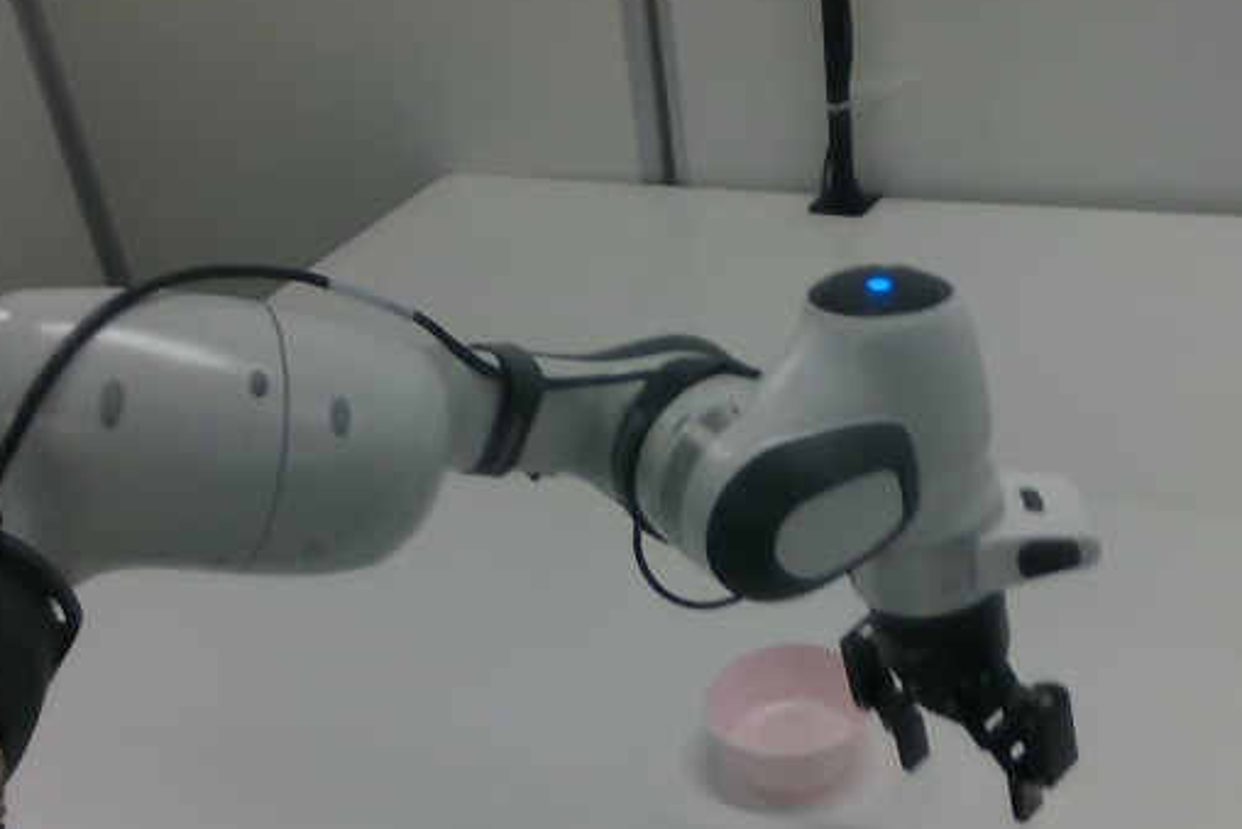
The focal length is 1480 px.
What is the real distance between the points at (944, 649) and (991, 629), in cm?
2.8
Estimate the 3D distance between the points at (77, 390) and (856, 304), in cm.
34.8
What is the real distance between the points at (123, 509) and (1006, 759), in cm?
51.8
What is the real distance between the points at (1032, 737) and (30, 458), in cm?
53.8
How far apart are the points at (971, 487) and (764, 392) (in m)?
0.126
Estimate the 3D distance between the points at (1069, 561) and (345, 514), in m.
0.392
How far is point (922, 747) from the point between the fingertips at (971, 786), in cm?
4.0
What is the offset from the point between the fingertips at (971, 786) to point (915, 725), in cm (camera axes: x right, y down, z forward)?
-3.2, -3.6, 1.1
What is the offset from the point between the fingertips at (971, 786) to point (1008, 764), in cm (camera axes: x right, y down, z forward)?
0.6, -2.4, -6.3
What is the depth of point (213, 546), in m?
0.559
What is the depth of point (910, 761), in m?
0.920
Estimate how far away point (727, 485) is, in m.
0.678
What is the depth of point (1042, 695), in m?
0.806
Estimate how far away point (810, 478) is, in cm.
67.6
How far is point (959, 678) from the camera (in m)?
0.805
